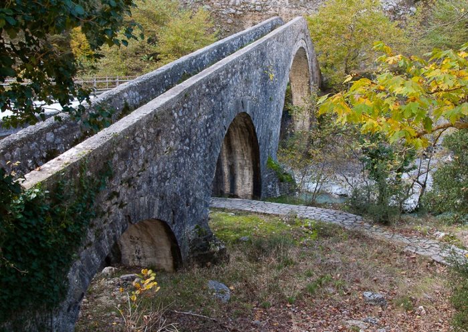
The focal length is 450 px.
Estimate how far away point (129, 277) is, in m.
6.453
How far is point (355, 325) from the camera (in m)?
6.000
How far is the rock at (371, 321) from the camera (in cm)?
616.8
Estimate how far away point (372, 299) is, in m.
6.711
